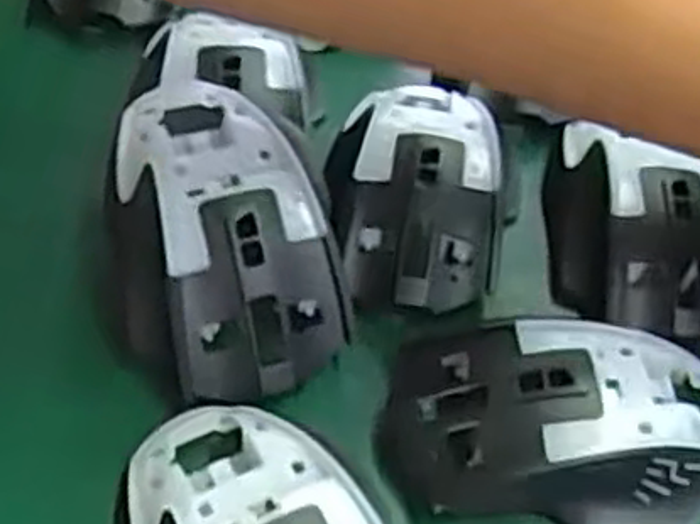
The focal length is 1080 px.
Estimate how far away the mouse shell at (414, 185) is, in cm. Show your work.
Edge pixels: (415, 85), (415, 311)
Physical size ≈ 8.5 cm
Size in pixels = 311 − 85 = 226 px
Depth = focal length × physical size ÷ size in pixels = 1080 × 8.5 ÷ 226 = 40.6 cm
